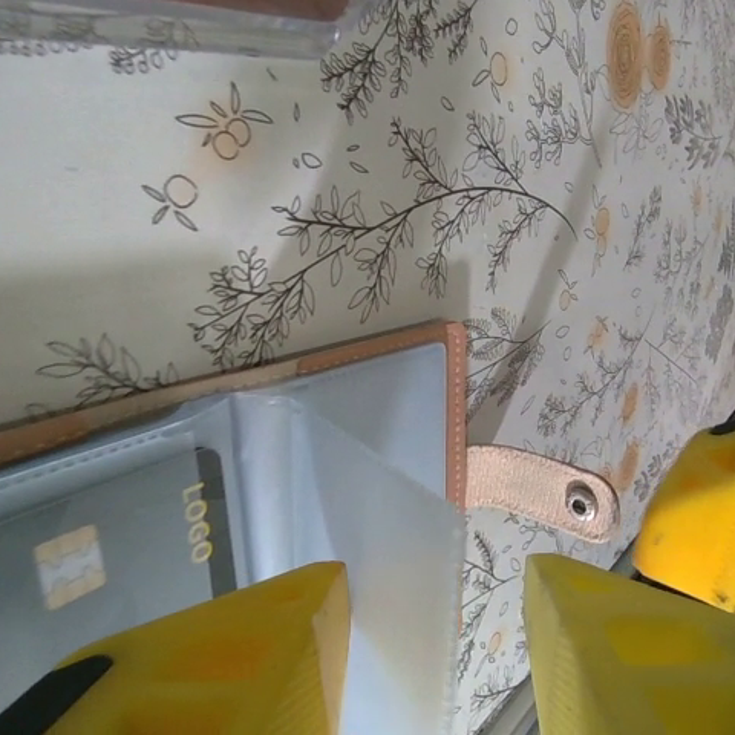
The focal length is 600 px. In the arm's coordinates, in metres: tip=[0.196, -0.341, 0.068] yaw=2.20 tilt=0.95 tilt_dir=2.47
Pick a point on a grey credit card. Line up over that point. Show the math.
Grey credit card: at (130, 550)
Going straight down, the gripper lands at: (267, 516)
Offset right in the image ≈ -0.027 m
Offset up in the image ≈ 0.005 m, after correcting for the viewing angle (in raw pixels, the point is below the landing spot)
Image right, in the arm's axes = (cos(yaw), sin(yaw)) = (cos(2.20), sin(2.20)) = (-0.589, 0.808)
Image up, in the arm's axes = (-sin(yaw), cos(yaw)) = (-0.808, -0.589)
Move = offset right * image right + offset up * image up = -0.027 * (-0.589, 0.808) + 0.005 * (-0.808, -0.589) = (0.012, -0.025) m
Target = tip + move = (0.196, -0.341) + (0.012, -0.025) = (0.208, -0.366) m
Distance to move = sqrt(0.012^2 + (-0.025)^2) = 0.028 m
Lined up before the move (within 0.02 m)? 0.028 >= 0.02, so no
